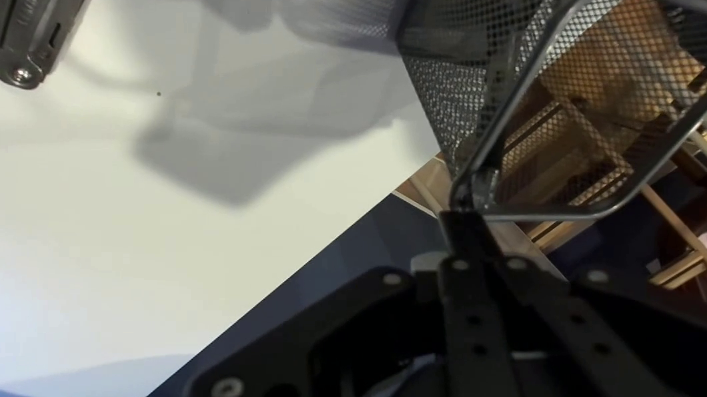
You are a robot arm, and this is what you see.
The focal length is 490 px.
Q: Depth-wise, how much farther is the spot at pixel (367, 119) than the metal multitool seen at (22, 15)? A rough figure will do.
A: From the camera, the spot at pixel (367, 119) is more distant than the metal multitool seen at (22, 15) by 10cm.
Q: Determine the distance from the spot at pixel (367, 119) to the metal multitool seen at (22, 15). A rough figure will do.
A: In the real scene, the spot at pixel (367, 119) and the metal multitool seen at (22, 15) are separated by 16cm, point to point.
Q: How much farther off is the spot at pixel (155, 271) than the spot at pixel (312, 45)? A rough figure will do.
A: The front-to-back separation from the spot at pixel (312, 45) back to the spot at pixel (155, 271) is 9cm.
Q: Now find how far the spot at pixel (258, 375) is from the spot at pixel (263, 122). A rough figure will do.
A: The distance from the spot at pixel (263, 122) to the spot at pixel (258, 375) is 19cm.
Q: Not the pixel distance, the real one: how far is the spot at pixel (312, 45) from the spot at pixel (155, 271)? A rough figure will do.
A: The segment joining the spot at pixel (312, 45) and the spot at pixel (155, 271) has a length of 19cm.
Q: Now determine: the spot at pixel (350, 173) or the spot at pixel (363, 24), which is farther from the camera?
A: In terms of distance to the camera, between the spot at pixel (350, 173) and the spot at pixel (363, 24) the larger belongs to the spot at pixel (350, 173).
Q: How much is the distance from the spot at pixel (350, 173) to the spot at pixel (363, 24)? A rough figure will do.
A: The estimated distance from the spot at pixel (363, 24) to the spot at pixel (350, 173) is 10cm.
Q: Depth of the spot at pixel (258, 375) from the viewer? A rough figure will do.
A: The spot at pixel (258, 375) sits 9cm from the camera.
